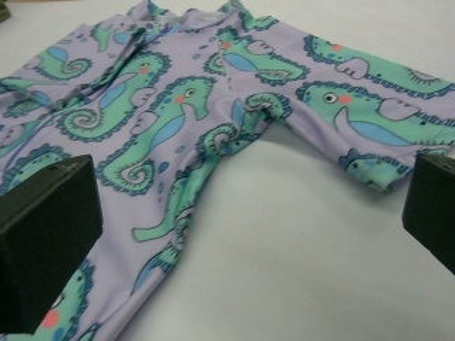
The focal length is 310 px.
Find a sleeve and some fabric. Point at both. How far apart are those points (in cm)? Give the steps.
Sleeve: at (377, 112), depth ≈ 19.9 cm
Fabric: at (155, 91), depth ≈ 25.6 cm
Gap in the image plane ≈ 15.9 cm
Depth gap = 25.6 − 19.9 = 5.7 cm
Total distance = √(gap in the image plane² + depth gap²) = √(15.9² + 5.7²) = 16.9 cm
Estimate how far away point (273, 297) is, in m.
0.138
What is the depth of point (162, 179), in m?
0.183
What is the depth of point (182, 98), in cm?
24.0
